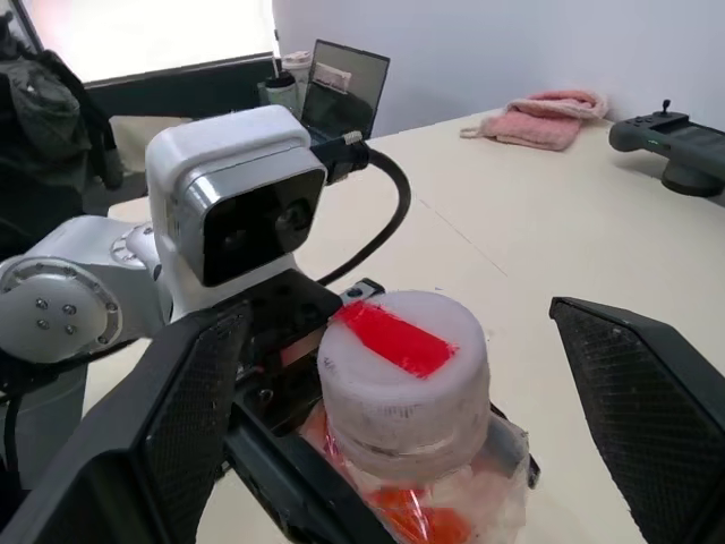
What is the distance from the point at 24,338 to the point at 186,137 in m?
0.17

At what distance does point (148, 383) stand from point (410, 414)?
0.158 feet

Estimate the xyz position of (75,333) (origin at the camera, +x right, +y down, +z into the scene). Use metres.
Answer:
(-0.138, 0.030, 0.218)

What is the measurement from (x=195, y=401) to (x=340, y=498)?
0.06 meters

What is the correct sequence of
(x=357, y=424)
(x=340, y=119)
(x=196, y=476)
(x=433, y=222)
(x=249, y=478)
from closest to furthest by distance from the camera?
(x=196, y=476)
(x=357, y=424)
(x=249, y=478)
(x=433, y=222)
(x=340, y=119)

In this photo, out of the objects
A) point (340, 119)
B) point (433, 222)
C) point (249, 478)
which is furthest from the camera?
point (340, 119)

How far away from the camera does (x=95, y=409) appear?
0.203 ft

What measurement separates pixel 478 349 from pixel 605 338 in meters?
0.02

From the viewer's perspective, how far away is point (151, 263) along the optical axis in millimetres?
202

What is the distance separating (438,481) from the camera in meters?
0.10

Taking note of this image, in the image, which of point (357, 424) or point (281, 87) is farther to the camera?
point (281, 87)

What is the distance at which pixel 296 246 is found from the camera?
161mm

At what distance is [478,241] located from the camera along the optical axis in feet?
1.54

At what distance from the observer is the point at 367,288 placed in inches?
6.76

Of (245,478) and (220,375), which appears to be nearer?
(220,375)

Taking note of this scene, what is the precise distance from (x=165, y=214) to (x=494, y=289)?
334 mm

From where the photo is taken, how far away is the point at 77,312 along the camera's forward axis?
0.21 metres

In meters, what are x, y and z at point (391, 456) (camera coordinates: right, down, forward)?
(0.008, 0.039, 0.095)

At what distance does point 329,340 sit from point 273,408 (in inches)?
2.24

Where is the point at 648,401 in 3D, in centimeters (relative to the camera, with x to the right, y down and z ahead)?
(4.7, 2.1, 7.0)

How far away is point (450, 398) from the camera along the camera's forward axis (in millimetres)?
88

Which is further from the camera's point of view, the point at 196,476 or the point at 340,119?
the point at 340,119

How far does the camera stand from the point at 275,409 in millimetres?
149
